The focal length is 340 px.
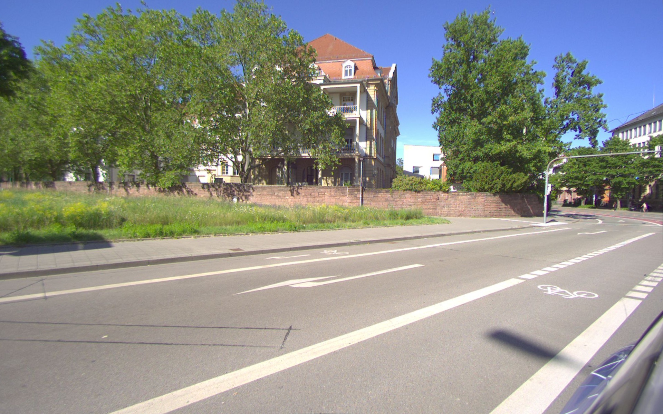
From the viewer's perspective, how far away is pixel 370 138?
4213 cm

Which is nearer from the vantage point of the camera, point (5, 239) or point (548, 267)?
point (548, 267)

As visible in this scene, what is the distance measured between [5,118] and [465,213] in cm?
4910

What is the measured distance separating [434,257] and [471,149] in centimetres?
2801

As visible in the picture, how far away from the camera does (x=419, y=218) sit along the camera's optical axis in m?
21.7

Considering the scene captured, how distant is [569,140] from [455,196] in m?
12.2

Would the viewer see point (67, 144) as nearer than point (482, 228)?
No

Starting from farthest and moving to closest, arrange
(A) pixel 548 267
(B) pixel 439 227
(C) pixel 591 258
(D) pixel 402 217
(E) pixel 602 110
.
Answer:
1. (E) pixel 602 110
2. (D) pixel 402 217
3. (B) pixel 439 227
4. (C) pixel 591 258
5. (A) pixel 548 267

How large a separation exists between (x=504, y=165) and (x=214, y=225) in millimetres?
28315

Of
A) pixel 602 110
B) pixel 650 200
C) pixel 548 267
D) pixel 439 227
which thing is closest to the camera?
pixel 548 267

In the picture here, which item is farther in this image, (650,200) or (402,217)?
(650,200)

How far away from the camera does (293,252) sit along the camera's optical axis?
1015 cm

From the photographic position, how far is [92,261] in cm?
753

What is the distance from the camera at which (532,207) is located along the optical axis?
116 feet

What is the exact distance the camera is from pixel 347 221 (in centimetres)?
1845

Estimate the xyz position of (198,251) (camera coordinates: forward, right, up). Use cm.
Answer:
(910, -341, -124)

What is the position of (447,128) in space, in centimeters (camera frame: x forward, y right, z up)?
(4063, 1427, 850)

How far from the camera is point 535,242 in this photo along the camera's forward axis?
531 inches

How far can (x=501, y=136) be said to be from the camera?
33.2 metres

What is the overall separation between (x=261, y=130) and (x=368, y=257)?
2124 cm

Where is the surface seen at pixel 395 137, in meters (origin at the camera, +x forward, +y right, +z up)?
(65.71, 13.22, 12.07)

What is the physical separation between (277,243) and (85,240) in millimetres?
5353

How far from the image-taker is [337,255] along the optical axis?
9.68m
